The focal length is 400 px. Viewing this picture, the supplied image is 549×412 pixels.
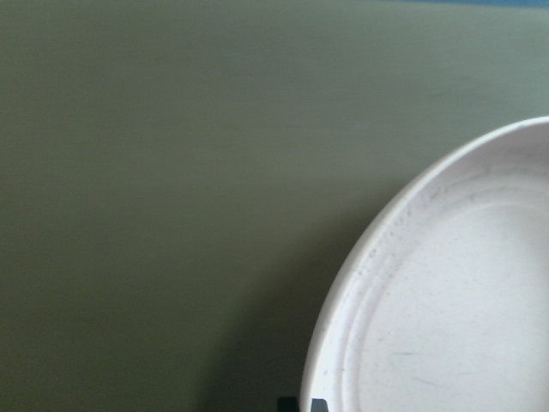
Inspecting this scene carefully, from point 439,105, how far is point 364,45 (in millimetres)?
39

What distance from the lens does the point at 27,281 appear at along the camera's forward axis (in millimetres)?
153

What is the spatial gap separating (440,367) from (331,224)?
0.08 meters

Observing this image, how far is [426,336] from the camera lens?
0.553ft

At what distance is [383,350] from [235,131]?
0.11m

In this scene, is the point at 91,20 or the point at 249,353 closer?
the point at 91,20

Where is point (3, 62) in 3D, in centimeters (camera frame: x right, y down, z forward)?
(-9.8, -5.3, 14.3)

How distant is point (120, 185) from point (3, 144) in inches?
1.73

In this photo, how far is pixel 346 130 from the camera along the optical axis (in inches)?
6.25

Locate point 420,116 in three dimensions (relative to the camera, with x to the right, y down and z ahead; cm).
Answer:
(5.9, -3.7, 16.1)

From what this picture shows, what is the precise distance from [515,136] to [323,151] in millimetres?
76

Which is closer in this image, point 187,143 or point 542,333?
point 187,143

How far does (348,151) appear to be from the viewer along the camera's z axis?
16.0 centimetres

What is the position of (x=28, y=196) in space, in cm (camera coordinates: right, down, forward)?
(-9.2, -0.5, 15.0)

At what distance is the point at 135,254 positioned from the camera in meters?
0.16

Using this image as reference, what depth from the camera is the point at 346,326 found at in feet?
0.52

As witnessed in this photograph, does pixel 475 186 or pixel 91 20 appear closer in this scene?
pixel 91 20

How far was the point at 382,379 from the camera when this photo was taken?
0.16 metres

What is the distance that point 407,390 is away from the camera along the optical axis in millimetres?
166

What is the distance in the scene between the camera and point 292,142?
157 mm

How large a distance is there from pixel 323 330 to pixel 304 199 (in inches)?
2.06
